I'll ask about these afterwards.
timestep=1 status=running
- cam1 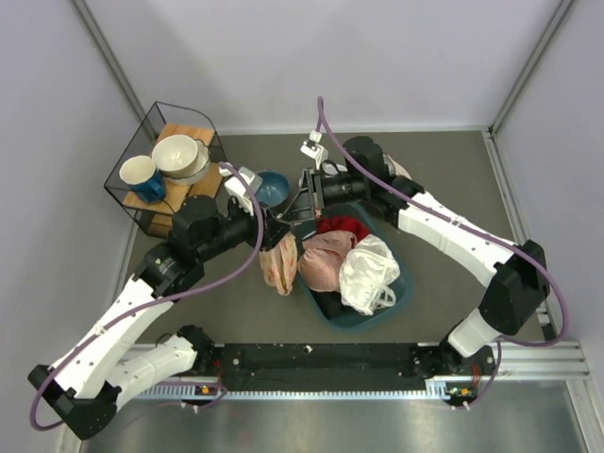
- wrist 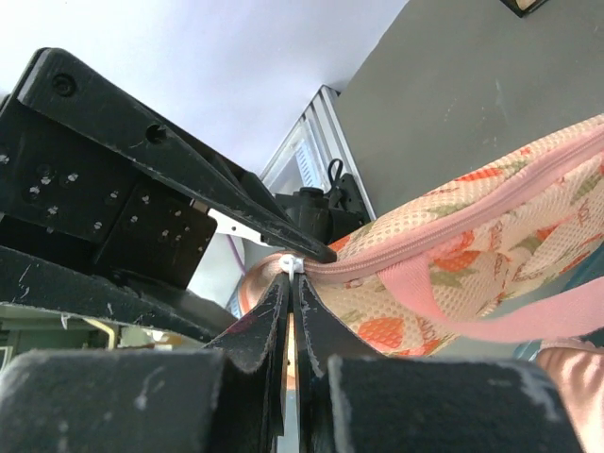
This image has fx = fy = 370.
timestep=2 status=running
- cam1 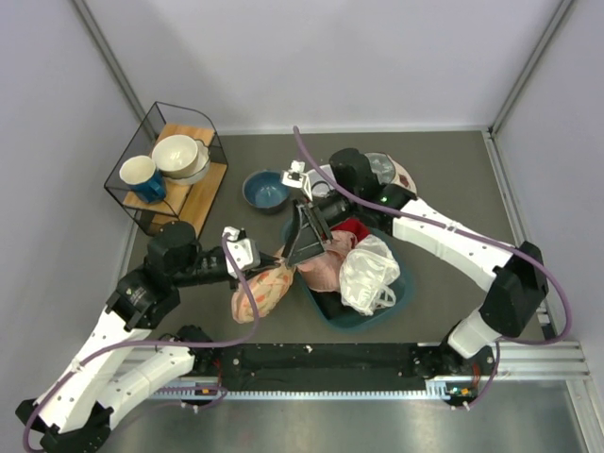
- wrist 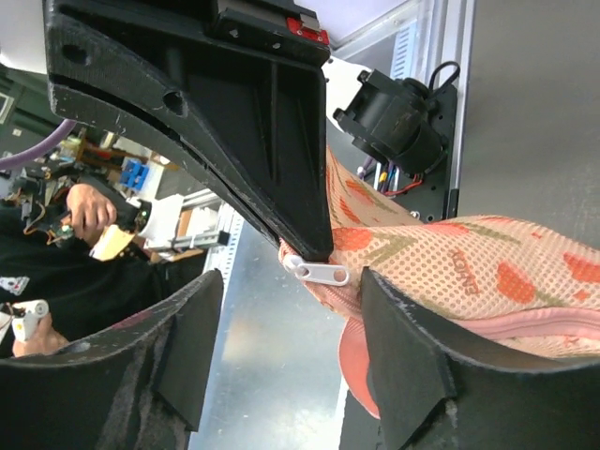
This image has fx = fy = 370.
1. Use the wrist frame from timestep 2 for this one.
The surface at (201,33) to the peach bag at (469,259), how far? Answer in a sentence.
The surface at (201,33) and the peach bag at (469,259) are 14.0 centimetres apart.
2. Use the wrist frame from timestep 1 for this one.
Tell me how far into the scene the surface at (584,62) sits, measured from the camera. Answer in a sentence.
Seen from the camera, the surface at (584,62) lies at a depth of 33.1 centimetres.
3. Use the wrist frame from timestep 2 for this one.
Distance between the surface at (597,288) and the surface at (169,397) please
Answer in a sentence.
The surface at (169,397) lies at a distance from the surface at (597,288) of about 19.1 centimetres.
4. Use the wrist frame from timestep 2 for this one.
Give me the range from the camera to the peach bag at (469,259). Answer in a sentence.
The depth of the peach bag at (469,259) is 16.0 centimetres.
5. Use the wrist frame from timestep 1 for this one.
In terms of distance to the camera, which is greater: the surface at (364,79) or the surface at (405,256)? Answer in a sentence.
Of the surface at (364,79) and the surface at (405,256), the camera is farther from the surface at (364,79).
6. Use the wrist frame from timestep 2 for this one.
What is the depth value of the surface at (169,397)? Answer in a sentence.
Along the camera's viewing axis, the surface at (169,397) is 8.4 centimetres out.
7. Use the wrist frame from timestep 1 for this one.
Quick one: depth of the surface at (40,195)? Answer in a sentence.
Looking through the camera, the surface at (40,195) is about 12.6 centimetres away.
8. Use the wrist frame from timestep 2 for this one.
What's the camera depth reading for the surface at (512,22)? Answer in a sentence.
Seen from the camera, the surface at (512,22) lies at a depth of 44.8 centimetres.
